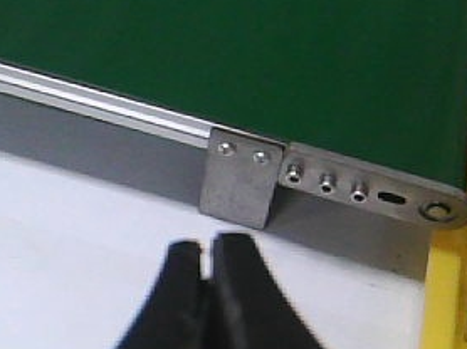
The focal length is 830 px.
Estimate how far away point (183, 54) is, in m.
0.38
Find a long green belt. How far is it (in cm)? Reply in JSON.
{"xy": [234, 29], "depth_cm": 39.0}
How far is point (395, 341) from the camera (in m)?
0.37
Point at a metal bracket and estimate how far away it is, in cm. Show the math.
Location: (241, 161)
Opposite edges: (206, 170), (274, 187)
Apparent size = √((274 − 206)² + (187 − 170)²) = 70 px
Actual size ≈ 3.2 cm
Depth = focal length × actual size / apparent size = 830 × 3.2 / 70 = 37.9 cm
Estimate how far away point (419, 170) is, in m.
0.35
